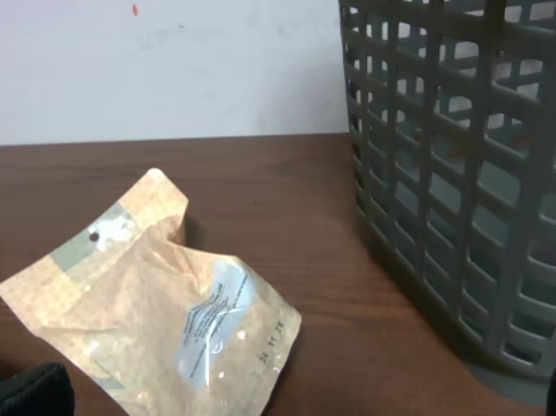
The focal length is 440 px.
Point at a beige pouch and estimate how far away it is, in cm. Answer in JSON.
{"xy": [157, 312], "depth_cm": 28.0}
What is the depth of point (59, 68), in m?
0.568
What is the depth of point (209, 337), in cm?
24.8
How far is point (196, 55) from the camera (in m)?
0.551
